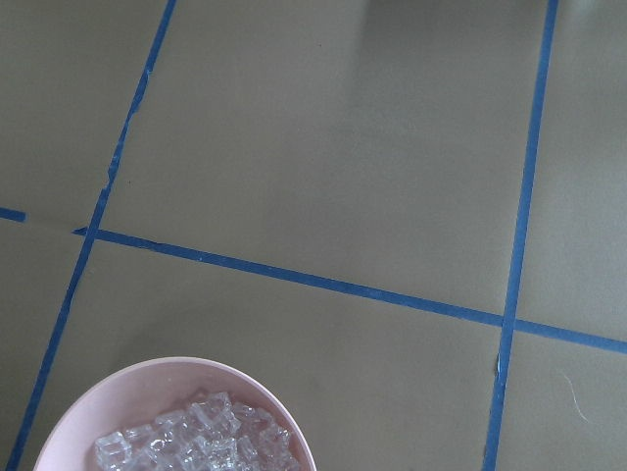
Let me know whether the spot at (x=299, y=99) is farther from the camera than 700 mm.
nope
need distance the spot at (x=326, y=79) to the spot at (x=280, y=385)
Roughly is fine.
As the crow flies, the spot at (x=326, y=79) to the spot at (x=280, y=385) is 303 mm.
Would you say the spot at (x=33, y=236) lies more than 200 mm from where the camera is?
yep
Tell me the distance from the camera to the spot at (x=326, y=79). Roughly is fine.
Measured from the camera, the spot at (x=326, y=79) is 467 mm away.
Tell me the distance from the camera to the spot at (x=167, y=174). Roughly is fine.
Along the camera's viewing axis, the spot at (x=167, y=174) is 454 mm out.
From where this photo was taken, how far away is the spot at (x=280, y=385)? Roughly is fine.
Along the camera's viewing axis, the spot at (x=280, y=385) is 404 mm out.
